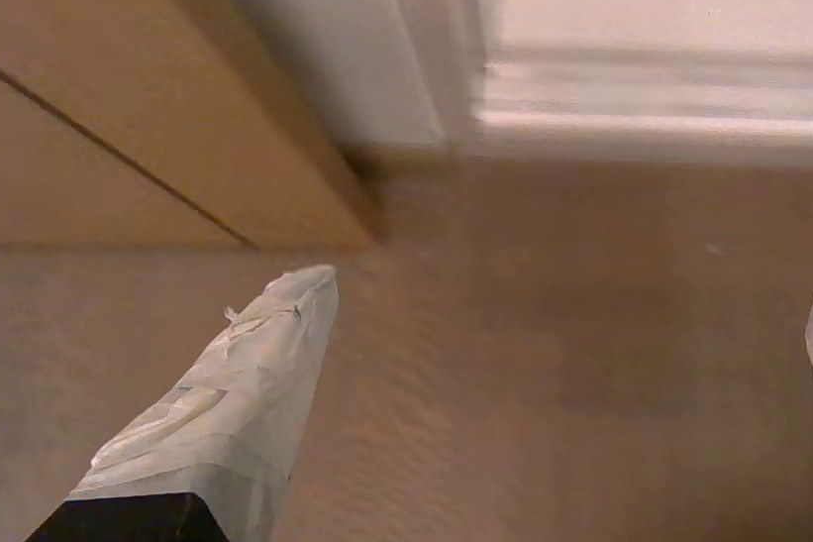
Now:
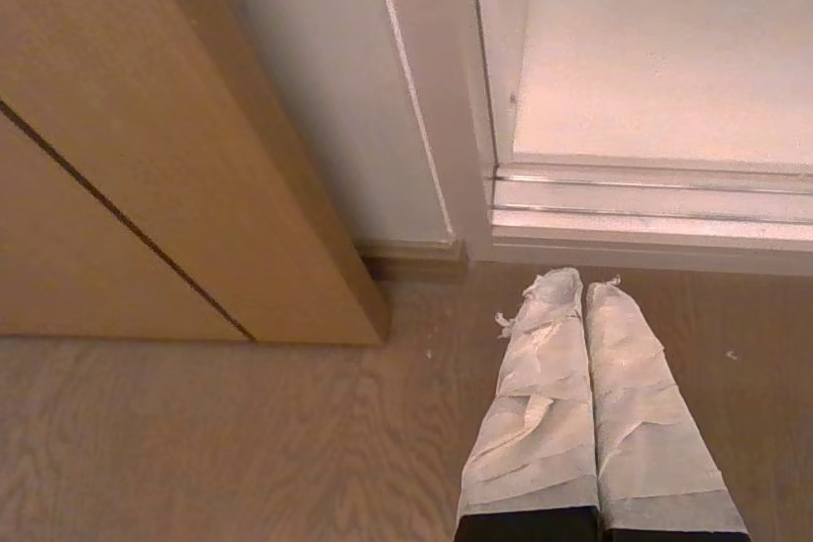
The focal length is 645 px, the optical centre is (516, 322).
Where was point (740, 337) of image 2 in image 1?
[721, 229]
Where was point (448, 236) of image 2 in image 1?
[435, 136]
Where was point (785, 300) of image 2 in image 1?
[767, 191]
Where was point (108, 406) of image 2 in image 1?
[120, 312]
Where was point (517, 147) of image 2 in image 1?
[503, 35]
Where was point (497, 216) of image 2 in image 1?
[486, 111]
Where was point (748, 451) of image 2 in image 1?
[722, 339]
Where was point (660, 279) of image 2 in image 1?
[646, 173]
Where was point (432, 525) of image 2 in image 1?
[434, 412]
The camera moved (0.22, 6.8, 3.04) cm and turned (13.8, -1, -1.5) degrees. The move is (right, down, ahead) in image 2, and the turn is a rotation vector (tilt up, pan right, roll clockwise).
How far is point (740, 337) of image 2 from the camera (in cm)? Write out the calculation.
In image 1: (721, 229)
Lens distortion: small
Corrected for the turn = (721, 229) rotated by (-13.8, 1, 1.5) degrees = (733, 391)
Parallax in y = 391 − 337 = 54 px
Pixels from centre = 391 − 322 = 69 px
Depth = (focal length × move down − pixels from centre × move ahead) ÷ parallax = (645 × 6.8 − 69 × 3.04) ÷ 54 = (4386 − 209.76) ÷ 54 = 4176.24 ÷ 54 = 77.3 cm
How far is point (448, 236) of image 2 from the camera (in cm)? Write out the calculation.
In image 1: (435, 136)
Lens distortion: small
Corrected for the turn = (435, 136) rotated by (-13.8, 1, 1.5) degrees = (452, 295)
Parallax in y = 295 − 236 = 59 px
Pixels from centre = 295 − 322 = -27 px
Depth = (focal length × move down − pixels from centre × move ahead) ÷ parallax = (645 × 6.8 − (-27) × 3.04) ÷ 59 = (4386 − (-82.08)) ÷ 59 = 4468.08 ÷ 59 = 75.7 cm
